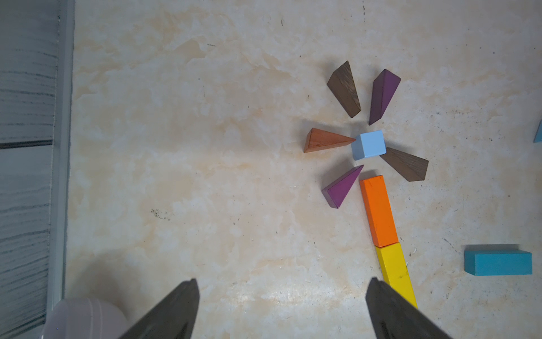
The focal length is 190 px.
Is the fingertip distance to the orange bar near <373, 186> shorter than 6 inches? no
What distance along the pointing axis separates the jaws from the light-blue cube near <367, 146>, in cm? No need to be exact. 17
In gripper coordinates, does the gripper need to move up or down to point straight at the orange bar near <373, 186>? down
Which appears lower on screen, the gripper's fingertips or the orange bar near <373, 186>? the gripper's fingertips
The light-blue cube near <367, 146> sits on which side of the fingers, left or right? right
